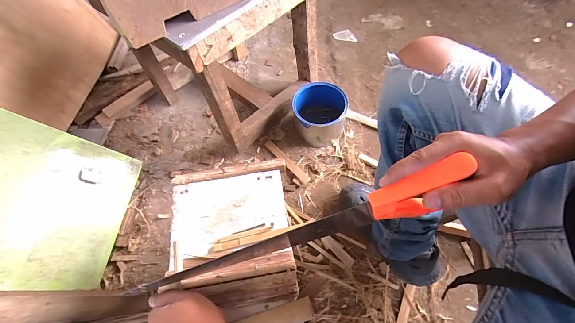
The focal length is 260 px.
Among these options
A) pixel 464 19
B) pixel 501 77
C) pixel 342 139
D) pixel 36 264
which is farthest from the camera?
pixel 464 19

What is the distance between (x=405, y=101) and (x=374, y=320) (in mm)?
479

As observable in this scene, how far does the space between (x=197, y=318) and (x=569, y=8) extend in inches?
69.54

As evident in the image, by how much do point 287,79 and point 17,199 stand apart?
2.528 feet

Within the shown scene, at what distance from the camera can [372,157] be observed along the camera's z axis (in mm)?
785

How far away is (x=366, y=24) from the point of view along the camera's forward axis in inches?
42.57

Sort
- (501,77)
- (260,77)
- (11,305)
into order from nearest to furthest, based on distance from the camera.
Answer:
(501,77) → (11,305) → (260,77)

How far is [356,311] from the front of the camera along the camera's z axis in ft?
1.968

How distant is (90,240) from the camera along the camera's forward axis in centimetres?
58.1

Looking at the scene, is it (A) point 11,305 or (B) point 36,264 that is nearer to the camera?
(A) point 11,305

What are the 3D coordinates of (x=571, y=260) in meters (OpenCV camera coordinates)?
(0.302, 0.105, 0.280)

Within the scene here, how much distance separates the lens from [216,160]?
789 millimetres

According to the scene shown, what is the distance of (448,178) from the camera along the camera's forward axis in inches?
9.63

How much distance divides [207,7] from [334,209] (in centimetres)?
54.5

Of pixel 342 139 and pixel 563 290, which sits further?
pixel 342 139

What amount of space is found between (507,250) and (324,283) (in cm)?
39.7

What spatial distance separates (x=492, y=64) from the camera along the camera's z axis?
39.2cm

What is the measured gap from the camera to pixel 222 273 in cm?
34.7

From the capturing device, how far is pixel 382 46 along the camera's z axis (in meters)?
1.009

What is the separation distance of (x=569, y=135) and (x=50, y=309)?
0.803 meters

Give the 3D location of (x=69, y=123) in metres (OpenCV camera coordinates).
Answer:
(-0.655, -0.115, 0.793)

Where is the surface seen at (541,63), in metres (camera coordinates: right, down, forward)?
(0.930, -0.361, 0.967)

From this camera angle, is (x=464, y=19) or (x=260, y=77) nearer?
(x=260, y=77)
